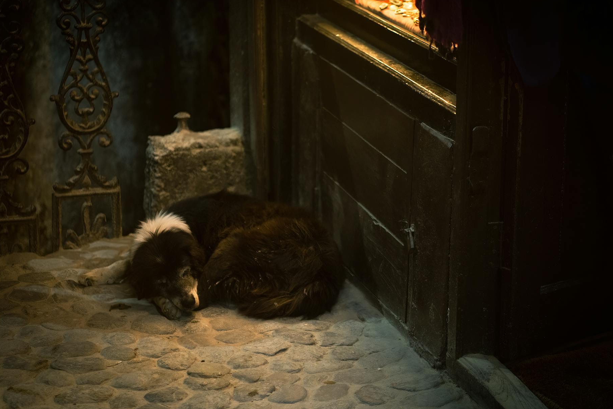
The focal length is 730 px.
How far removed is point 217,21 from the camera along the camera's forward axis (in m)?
5.79

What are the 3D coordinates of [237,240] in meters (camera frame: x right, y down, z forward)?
(-0.45, 0.24, 4.71)

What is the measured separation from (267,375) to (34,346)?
1.34 meters

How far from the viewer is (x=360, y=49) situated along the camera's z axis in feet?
15.1

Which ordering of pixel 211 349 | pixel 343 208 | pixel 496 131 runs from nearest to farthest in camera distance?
pixel 496 131 → pixel 211 349 → pixel 343 208

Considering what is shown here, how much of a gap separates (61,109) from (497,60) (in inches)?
132

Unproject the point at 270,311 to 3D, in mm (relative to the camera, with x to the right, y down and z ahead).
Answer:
(-224, 657, 4489)

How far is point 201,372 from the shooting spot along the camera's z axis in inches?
152

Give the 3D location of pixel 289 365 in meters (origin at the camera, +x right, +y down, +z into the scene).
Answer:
(-0.09, 0.88, 3.96)

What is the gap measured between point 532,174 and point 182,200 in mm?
2593

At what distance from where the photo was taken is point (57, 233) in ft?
18.3

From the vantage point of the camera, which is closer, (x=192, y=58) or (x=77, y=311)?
(x=77, y=311)

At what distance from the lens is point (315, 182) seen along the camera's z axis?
5.44 metres

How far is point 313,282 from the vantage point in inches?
178

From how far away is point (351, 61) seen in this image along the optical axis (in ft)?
15.3

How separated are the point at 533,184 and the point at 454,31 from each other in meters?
0.85

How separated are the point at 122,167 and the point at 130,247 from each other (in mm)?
853

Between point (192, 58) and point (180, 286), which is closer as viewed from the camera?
point (180, 286)

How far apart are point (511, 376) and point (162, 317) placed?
2124mm

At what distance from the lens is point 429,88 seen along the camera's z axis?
3.88m

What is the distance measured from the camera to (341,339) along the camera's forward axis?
4292 mm

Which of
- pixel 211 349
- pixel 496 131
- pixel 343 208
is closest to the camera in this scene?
pixel 496 131
